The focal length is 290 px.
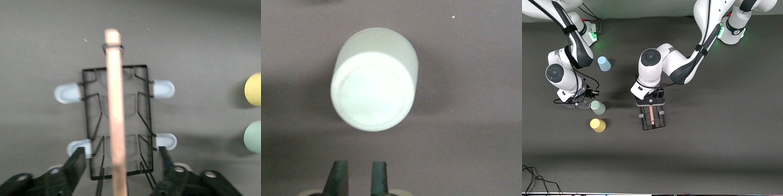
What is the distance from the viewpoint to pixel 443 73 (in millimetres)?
280

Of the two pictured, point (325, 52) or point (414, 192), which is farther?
point (414, 192)

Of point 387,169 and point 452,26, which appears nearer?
point 452,26

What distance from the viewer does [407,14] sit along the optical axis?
0.26 meters

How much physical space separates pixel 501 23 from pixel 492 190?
0.17 metres

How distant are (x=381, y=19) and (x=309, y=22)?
6.7 centimetres

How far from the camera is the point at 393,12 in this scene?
26.0 centimetres

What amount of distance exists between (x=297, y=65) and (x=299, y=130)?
68 mm

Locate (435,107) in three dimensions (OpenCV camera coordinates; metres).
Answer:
(0.043, 0.009, 0.291)

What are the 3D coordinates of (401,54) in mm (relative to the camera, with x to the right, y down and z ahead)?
(7, -31, 210)

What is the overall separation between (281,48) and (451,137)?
0.19 meters

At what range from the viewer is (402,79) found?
0.19 metres

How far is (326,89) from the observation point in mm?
281

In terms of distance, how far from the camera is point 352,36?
0.26 meters

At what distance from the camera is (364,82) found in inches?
7.48

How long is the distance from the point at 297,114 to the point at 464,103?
165mm

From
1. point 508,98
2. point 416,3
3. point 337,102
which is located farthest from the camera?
point 508,98

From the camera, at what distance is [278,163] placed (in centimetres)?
30.4

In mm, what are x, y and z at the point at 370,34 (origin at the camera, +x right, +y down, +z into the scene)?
(-18, -54, 242)

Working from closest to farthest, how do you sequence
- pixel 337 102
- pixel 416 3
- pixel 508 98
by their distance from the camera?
pixel 337 102, pixel 416 3, pixel 508 98

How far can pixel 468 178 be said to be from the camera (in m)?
0.32

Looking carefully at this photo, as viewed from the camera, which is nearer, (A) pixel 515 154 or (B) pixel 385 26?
(B) pixel 385 26

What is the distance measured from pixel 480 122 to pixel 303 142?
180 mm
